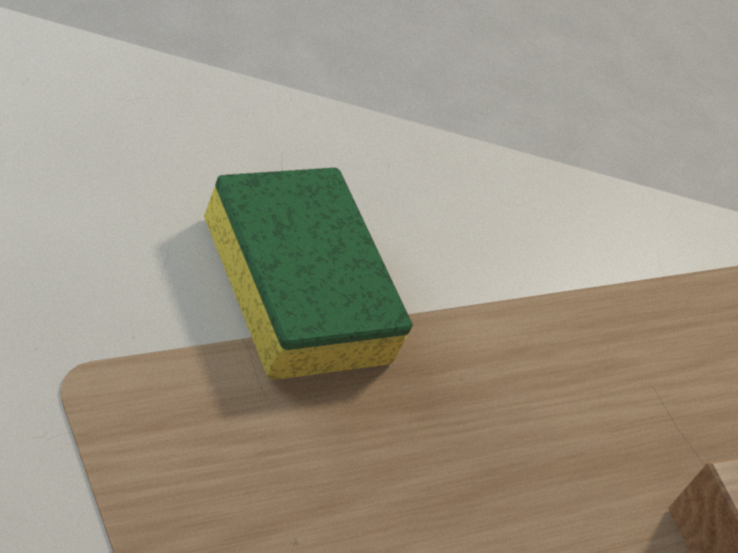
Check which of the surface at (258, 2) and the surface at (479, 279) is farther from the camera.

the surface at (258, 2)

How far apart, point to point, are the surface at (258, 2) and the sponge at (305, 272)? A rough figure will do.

roughly 51 inches

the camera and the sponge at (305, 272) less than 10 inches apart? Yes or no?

no

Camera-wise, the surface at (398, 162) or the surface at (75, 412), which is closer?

the surface at (75, 412)

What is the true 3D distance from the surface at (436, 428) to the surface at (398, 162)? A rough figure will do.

roughly 6 inches

